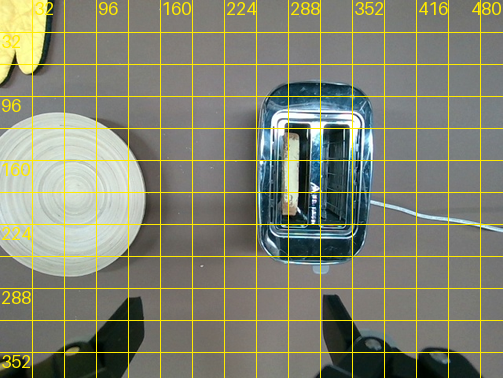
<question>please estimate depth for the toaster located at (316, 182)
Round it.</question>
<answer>Somewhere near 41 centimeters.</answer>
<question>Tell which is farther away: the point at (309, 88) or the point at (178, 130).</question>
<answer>I'd go with the point at (178, 130).</answer>
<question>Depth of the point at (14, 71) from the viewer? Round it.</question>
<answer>57 centimeters.</answer>
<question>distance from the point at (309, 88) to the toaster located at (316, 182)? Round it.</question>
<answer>My estimate is 12 centimeters.</answer>
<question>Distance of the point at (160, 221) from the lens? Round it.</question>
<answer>Approximately 60 centimeters.</answer>
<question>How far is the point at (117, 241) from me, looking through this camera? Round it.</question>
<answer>I'd say 57 centimeters.</answer>
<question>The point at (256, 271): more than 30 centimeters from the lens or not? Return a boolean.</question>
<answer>true</answer>
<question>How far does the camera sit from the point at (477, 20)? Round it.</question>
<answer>It's roughly 56 centimeters from the lens.</answer>
